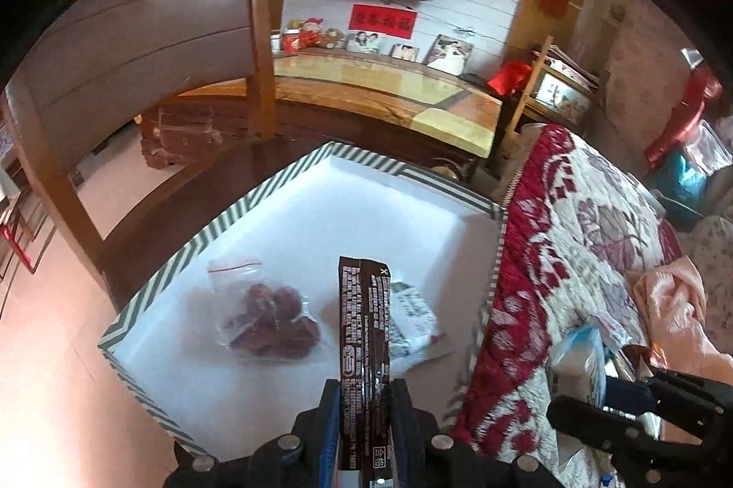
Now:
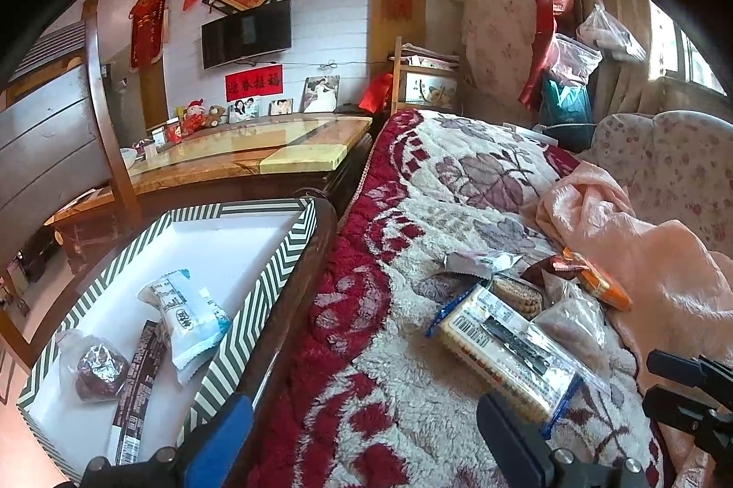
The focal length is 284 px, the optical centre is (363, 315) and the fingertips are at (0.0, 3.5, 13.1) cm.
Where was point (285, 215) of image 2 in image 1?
[470, 208]
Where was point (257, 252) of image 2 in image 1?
[443, 240]
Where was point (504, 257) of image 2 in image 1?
[624, 335]
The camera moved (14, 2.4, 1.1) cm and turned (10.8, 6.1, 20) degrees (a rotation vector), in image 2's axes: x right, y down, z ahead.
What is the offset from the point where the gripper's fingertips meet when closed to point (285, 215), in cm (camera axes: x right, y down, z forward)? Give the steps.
In image 1: (470, 208)
Lens distortion: too large to triangulate
Depth ≈ 30.3 cm
Right of the camera ≈ -9.0 cm
Down from the camera ≈ -11.5 cm
Offset = (right, down, depth) - fingertips = (-9.0, -11.5, 30.3) - (0.0, 3.5, 13.1) = (-9.0, -15.0, 17.2) cm
Between the fingers? no
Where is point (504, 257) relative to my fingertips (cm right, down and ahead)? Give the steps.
In image 1: (624, 335)
Lens distortion: too large to triangulate
Depth ≈ 24.5 cm
Right of the camera ≈ 13.5 cm
Down from the camera ≈ -5.6 cm
Offset = (right, down, depth) - fingertips = (13.5, -5.6, 24.5) - (0.0, 3.5, 13.1) = (13.5, -9.1, 11.4) cm
Between the fingers? no
